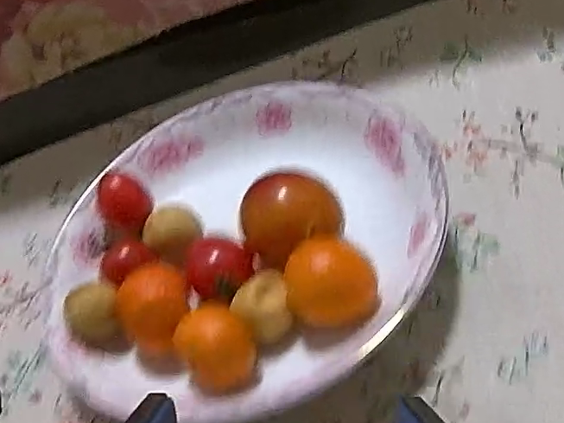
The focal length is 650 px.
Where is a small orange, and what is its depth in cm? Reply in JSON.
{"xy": [216, 345], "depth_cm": 22.8}
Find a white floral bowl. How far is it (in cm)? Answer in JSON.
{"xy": [374, 154], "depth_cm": 28.6}
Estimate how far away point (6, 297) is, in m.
0.334
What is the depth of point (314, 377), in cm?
20.6
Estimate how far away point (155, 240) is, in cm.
28.1
